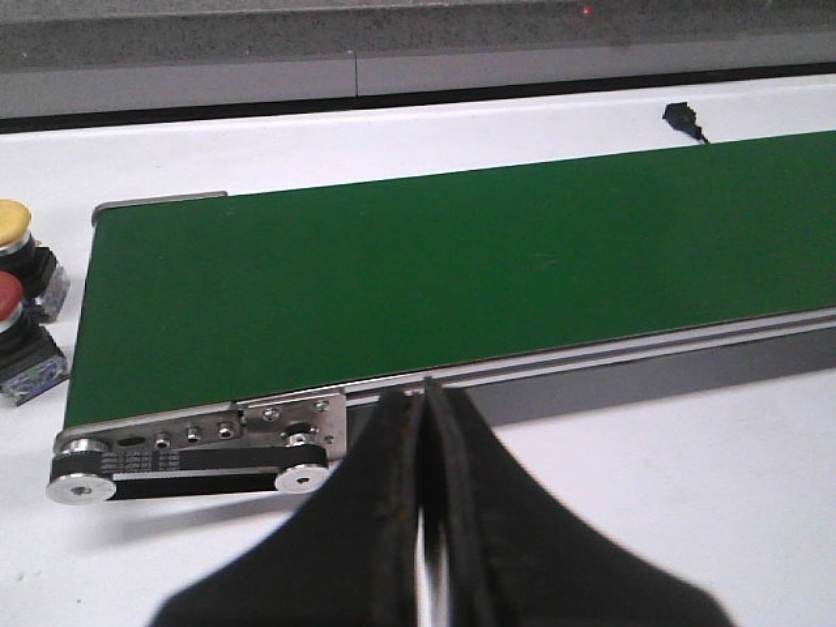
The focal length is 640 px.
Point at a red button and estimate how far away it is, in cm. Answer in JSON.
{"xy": [9, 286], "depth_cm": 33.9}
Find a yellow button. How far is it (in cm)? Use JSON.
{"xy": [16, 218], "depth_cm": 37.5}
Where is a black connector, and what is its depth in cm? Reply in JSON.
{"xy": [681, 116], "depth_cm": 57.9}
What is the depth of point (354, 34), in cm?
52.7
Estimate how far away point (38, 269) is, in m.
0.40
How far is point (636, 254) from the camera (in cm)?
38.1
